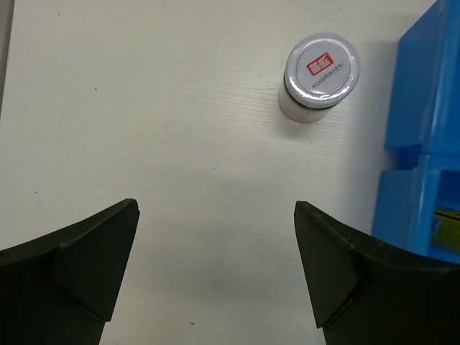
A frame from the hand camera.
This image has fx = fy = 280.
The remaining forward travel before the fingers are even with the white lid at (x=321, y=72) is 14 cm.
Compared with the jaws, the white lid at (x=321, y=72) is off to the right.
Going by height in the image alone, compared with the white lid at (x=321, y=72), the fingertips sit lower.
